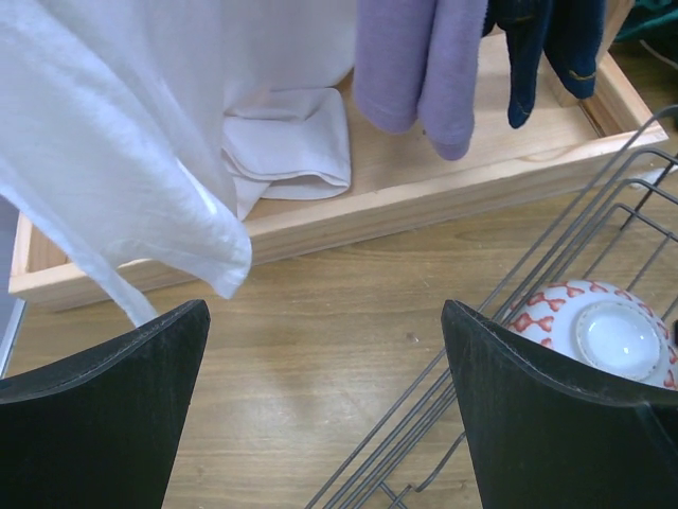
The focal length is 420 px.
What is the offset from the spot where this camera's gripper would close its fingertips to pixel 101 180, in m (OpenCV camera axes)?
(-0.085, -0.049, 0.008)

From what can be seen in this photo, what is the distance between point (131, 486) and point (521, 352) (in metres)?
0.097

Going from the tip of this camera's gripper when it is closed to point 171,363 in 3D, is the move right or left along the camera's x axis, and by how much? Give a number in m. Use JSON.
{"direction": "left", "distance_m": 0.043}

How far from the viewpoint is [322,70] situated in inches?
16.57

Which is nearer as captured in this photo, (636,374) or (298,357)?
(636,374)

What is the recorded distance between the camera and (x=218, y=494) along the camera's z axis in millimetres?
308

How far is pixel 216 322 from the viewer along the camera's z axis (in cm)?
36.7

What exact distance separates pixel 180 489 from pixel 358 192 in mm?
292

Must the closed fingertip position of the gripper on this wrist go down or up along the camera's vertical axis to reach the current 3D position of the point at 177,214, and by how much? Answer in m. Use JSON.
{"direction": "up", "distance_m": 0.039}

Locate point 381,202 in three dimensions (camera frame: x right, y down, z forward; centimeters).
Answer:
(3.3, -4.7, 34.1)

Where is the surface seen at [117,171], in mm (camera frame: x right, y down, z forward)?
(-86, -34, 157)

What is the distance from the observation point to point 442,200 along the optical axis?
354 mm

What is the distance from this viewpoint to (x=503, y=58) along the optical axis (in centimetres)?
45.8

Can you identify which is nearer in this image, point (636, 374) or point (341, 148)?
point (636, 374)

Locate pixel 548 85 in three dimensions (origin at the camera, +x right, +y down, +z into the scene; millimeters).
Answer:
(218, -184, 435)

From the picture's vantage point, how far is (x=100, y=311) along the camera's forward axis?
38.3 cm

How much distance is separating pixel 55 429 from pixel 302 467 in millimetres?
270

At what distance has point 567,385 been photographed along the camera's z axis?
7.5cm

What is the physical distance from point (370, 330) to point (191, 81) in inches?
8.91

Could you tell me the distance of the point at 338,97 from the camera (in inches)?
16.37

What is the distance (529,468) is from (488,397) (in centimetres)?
2.4

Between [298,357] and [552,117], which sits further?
[552,117]

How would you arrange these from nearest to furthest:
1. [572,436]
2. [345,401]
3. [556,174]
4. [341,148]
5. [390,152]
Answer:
[572,436], [345,401], [556,174], [341,148], [390,152]

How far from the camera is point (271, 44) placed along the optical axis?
386 millimetres

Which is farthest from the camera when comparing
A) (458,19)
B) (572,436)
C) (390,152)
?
(390,152)

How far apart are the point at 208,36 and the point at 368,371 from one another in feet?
0.858

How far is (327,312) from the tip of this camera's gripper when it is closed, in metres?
0.213
